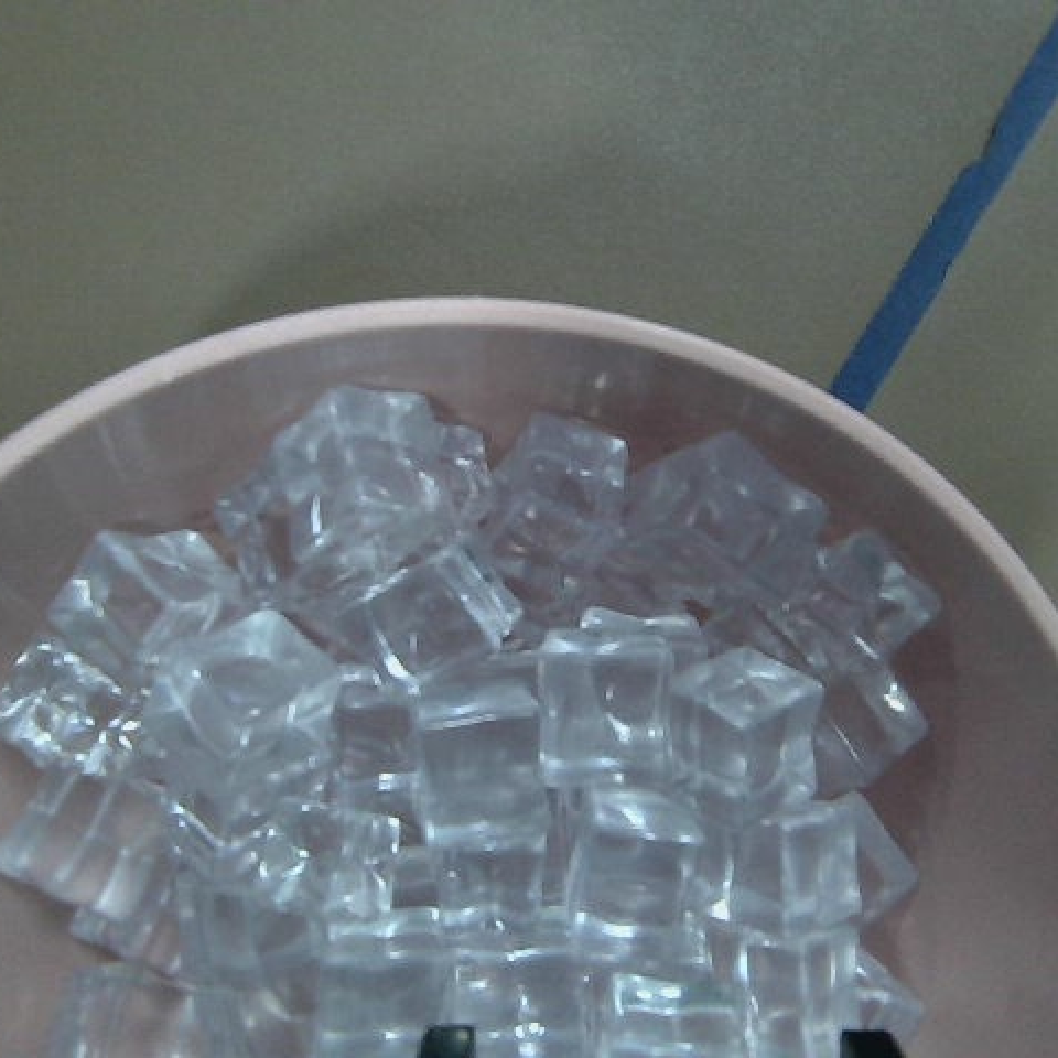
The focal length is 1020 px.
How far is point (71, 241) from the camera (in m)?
0.22
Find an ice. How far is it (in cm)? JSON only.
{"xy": [746, 710], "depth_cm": 17.4}
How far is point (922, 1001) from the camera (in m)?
0.20
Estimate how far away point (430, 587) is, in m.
0.17
